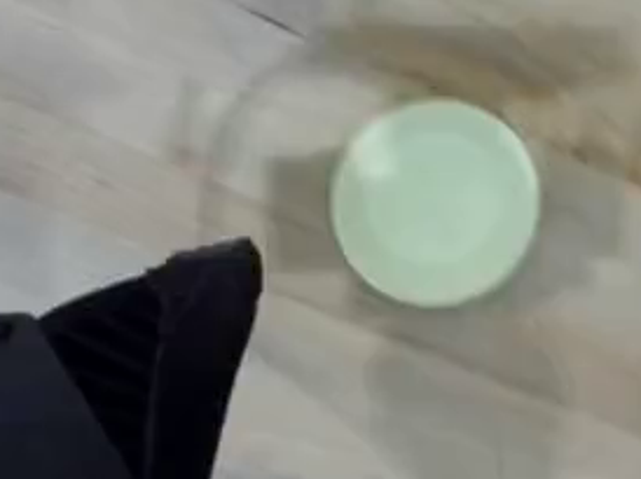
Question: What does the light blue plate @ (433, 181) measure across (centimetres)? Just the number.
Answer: 11.3

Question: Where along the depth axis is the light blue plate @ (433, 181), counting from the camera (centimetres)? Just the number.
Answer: 46.7

